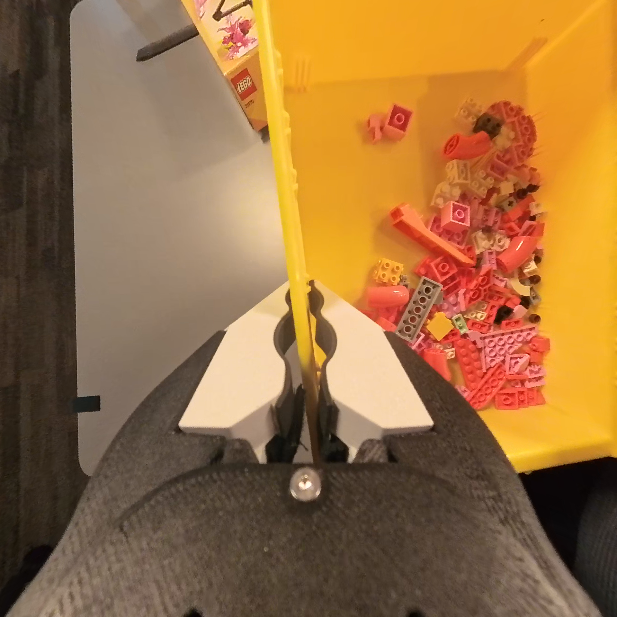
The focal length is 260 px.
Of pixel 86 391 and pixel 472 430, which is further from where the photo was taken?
pixel 86 391

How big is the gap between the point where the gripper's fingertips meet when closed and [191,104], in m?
0.372

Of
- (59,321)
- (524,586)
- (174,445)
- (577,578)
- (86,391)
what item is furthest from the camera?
(59,321)

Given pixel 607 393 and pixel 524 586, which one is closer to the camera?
pixel 524 586

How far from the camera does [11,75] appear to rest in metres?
1.673

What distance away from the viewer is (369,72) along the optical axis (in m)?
0.172

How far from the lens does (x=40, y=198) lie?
4.806ft

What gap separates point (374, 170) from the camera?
18.4cm

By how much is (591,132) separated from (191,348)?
0.387 meters

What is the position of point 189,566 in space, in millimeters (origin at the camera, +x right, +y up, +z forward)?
(-19, -40, 41)

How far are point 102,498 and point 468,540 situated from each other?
68mm

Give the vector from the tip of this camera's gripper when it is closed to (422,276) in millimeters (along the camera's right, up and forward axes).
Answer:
(84, 8, 39)

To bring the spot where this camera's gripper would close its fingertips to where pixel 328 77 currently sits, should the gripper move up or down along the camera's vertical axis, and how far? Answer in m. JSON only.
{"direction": "up", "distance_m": 0.138}

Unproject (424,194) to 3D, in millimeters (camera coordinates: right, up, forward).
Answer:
(84, 83, 188)

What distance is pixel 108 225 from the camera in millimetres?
370

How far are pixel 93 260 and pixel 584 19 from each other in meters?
0.527

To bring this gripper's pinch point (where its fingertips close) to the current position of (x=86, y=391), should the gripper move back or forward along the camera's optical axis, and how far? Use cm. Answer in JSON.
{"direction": "forward", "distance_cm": 19.6}

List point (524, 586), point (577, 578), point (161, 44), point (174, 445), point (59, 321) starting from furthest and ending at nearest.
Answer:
point (59, 321) > point (161, 44) > point (577, 578) > point (174, 445) > point (524, 586)

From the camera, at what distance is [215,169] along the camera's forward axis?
1.098ft

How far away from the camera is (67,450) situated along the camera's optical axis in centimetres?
121.7

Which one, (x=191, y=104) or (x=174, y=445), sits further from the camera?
(x=191, y=104)

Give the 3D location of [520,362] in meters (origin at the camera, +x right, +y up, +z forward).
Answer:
(0.167, -0.042, 0.204)

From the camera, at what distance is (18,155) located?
1.560 metres

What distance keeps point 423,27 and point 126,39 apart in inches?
19.71

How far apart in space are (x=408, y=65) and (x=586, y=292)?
0.195 m

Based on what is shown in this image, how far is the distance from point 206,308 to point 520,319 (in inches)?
12.29

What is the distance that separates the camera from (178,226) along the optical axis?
33.9 cm
